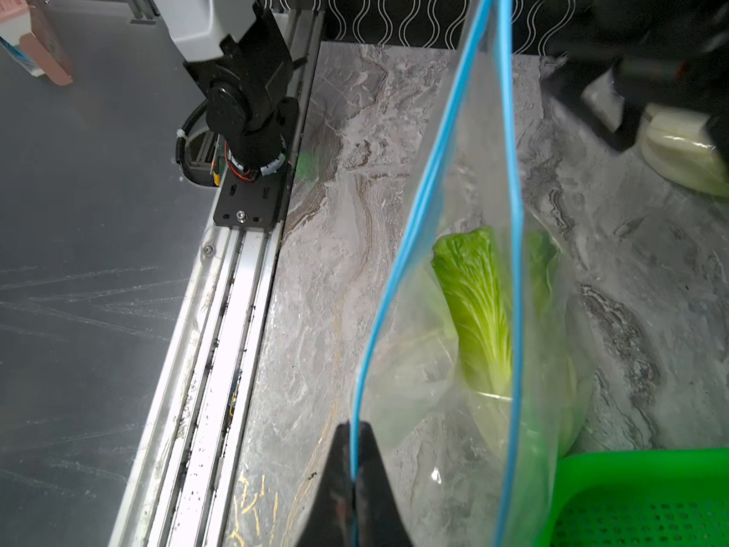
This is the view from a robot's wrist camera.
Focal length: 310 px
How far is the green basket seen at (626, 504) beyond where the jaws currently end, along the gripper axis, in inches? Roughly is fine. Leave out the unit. 4
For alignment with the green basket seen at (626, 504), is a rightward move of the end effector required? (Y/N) Y
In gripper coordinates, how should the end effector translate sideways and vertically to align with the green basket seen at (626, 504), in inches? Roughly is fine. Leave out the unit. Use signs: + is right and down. 9, 8
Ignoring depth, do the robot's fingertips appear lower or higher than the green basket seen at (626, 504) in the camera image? higher
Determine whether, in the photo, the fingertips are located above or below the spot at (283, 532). above
